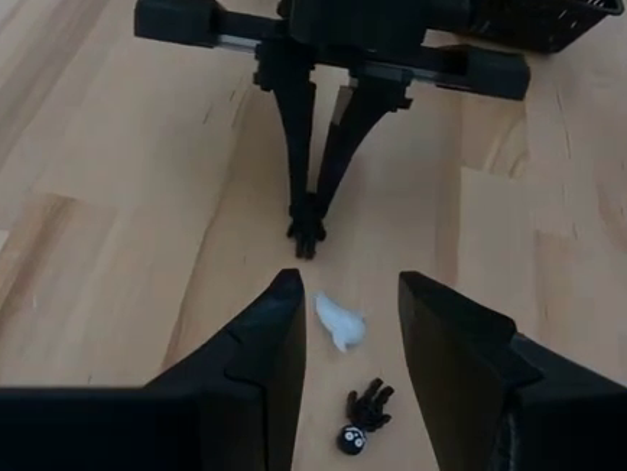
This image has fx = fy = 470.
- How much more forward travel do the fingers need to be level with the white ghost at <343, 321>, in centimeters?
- approximately 10.4 centimeters
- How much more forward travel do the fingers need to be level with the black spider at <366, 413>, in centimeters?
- approximately 7.1 centimeters
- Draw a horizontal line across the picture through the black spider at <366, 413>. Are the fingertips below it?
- no
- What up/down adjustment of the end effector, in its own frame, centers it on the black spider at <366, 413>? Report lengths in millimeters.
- 101 millimeters down
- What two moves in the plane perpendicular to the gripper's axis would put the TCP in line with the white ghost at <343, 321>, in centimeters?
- 0.1 centimeters right; 7.3 centimeters down
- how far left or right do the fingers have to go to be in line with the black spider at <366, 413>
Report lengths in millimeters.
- 11 millimeters right
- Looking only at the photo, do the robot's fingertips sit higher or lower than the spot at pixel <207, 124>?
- lower
